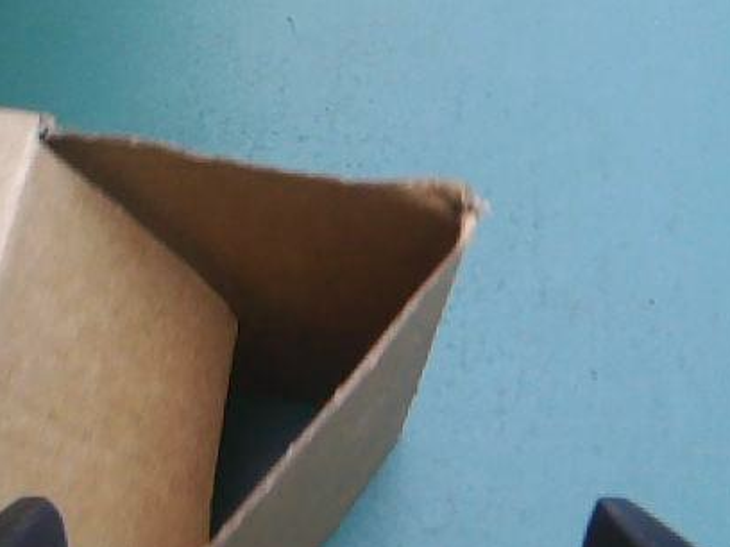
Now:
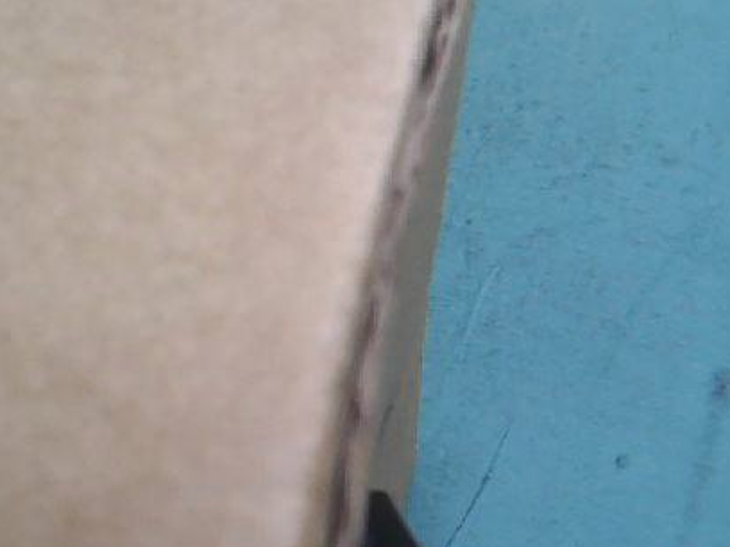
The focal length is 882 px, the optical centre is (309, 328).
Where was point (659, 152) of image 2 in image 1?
[289, 140]
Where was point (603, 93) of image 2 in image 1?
[249, 106]
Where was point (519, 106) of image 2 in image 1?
[195, 123]
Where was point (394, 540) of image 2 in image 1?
on the gripper
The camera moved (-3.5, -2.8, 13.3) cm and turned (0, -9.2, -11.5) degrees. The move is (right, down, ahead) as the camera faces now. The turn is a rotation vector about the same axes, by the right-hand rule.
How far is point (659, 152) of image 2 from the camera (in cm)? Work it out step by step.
Same point in image 1: (289, 140)
Lens distortion: small
Without the rotation = (289, 140) rotated by (0, 9.2, 11.5) degrees = (469, 152)
Parallax in x = 469 − 659 = -190 px
Pixels from centre = 469 − 309 = 160 px
Depth = (focal length × move right − pixels from centre × move ahead) ÷ parallax = (882 × (-3.5) − 160 × 13.3) ÷ (-190) = (-3087 − 2128) ÷ (-190) = -5215 ÷ (-190) = 27.4 cm
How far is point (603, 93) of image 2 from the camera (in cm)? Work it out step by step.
Same point in image 1: (249, 106)
Lens distortion: small
Without the rotation = (249, 106) rotated by (0, 9.2, 11.5) degrees = (436, 111)
Parallax in x = 436 − 603 = -167 px
Pixels from centre = 436 − 309 = 127 px
Depth = (focal length × move right − pixels from centre × move ahead) ÷ parallax = (882 × (-3.5) − 127 × 13.3) ÷ (-167) = (-3087 − 1689.1) ÷ (-167) = -4776.1 ÷ (-167) = 28.6 cm
